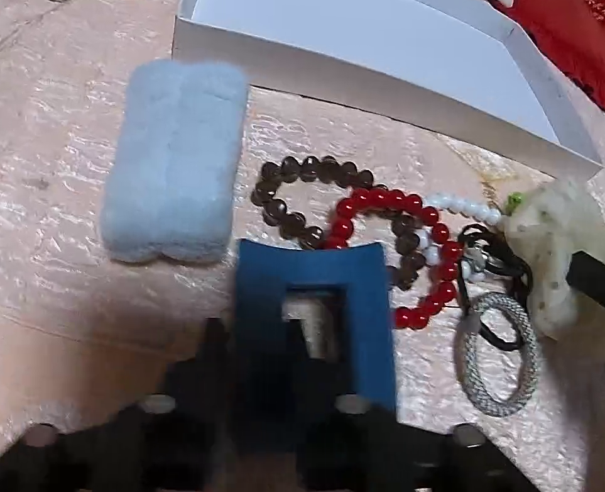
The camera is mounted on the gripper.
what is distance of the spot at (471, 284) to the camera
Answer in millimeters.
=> Roughly 180 mm.
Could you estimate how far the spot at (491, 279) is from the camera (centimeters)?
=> Around 18.6 cm.
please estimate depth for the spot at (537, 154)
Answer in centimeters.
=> 23.7 cm, roughly.
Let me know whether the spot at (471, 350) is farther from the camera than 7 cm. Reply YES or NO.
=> YES
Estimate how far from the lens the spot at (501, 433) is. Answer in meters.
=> Looks like 0.149 m.
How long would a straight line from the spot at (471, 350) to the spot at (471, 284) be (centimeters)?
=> They're about 3.6 cm apart.
